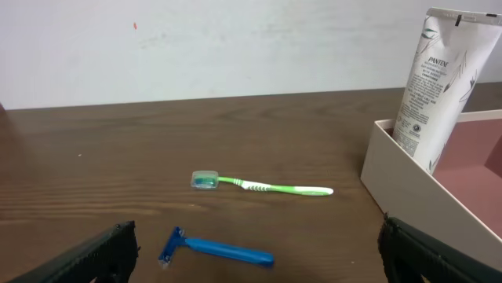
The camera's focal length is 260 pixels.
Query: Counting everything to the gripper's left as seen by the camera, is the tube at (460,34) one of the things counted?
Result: no
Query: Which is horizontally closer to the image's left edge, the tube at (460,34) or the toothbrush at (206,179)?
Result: the toothbrush
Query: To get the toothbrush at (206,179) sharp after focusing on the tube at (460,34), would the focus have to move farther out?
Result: yes
